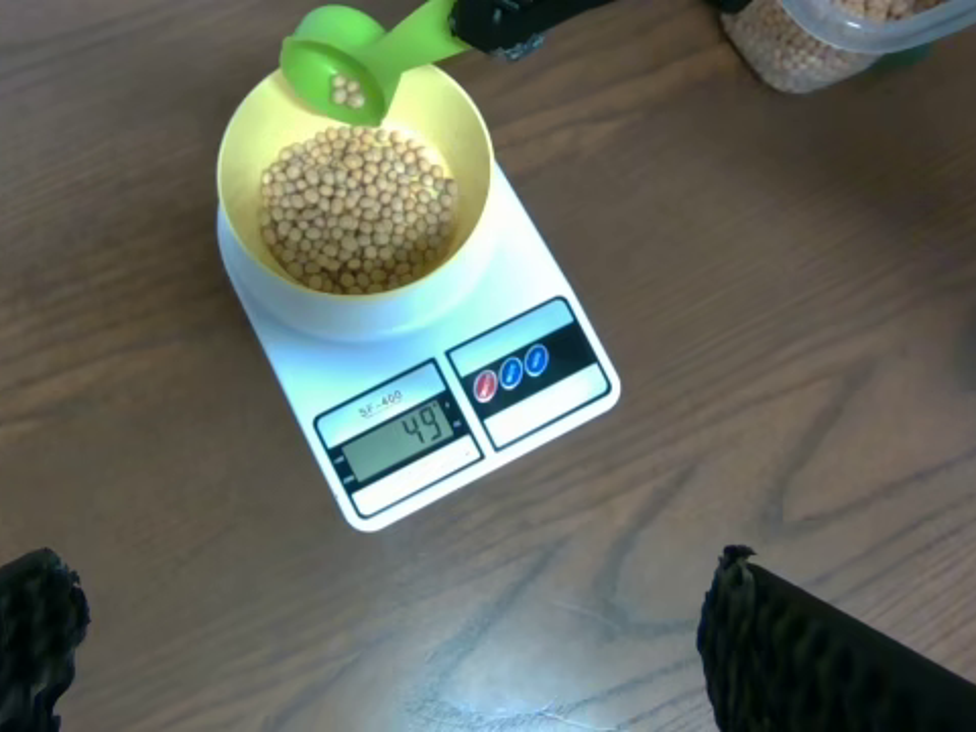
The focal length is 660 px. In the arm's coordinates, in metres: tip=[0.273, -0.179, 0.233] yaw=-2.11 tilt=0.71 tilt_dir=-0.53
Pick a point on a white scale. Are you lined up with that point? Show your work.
White scale: at (425, 405)
Where the gripper would land, going straight down: (397, 557)
Error right in the picture ≈ 0.013 m
Error up in the picture ≈ 0.072 m
Picture right, in the arm's axes = (cos(yaw), sin(yaw)) = (cos(-2.11), sin(-2.11)) = (-0.513, -0.858)
Picture up, in the arm's axes = (-sin(yaw), cos(yaw)) = (0.858, -0.513)
Move = error right × picture right + error up × picture up = 0.013 × (-0.513, -0.858) + 0.072 × (0.858, -0.513) = (0.055, -0.048) m
Goal = tip + move = (0.273, -0.179) + (0.055, -0.048) = (0.328, -0.227) m
Length of the move = √(0.055² + (-0.048)²) = 0.073 m
Lined up (within 0.02 m)? 0.073 ≥ 0.02, so no
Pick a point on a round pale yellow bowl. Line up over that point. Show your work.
Round pale yellow bowl: at (436, 112)
Where the gripper would land, going straight down: (397, 557)
Error right in the picture ≈ 0.017 m
Error up in the picture ≈ 0.202 m
Picture right, in the arm's axes = (cos(yaw), sin(yaw)) = (cos(-2.11), sin(-2.11)) = (-0.513, -0.858)
Picture up, in the arm's axes = (-sin(yaw), cos(yaw)) = (0.858, -0.513)
Move = error right × picture right + error up × picture up = 0.017 × (-0.513, -0.858) + 0.202 × (0.858, -0.513) = (0.165, -0.118) m
Goal = tip + move = (0.273, -0.179) + (0.165, -0.118) = (0.438, -0.297) m
Length of the move = √(0.165² + (-0.118)²) = 0.203 m
Already lined up (within 0.02 m)? 0.203 ≥ 0.02, so no
